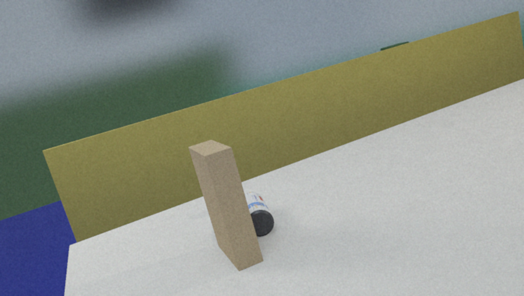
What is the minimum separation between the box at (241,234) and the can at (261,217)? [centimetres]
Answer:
1.2 cm
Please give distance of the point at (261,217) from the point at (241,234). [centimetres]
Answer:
11.4 cm
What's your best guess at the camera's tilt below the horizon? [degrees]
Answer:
12 deg
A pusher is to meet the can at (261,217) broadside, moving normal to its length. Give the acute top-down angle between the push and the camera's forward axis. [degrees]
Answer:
81 deg
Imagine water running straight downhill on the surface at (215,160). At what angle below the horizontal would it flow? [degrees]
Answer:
90 deg
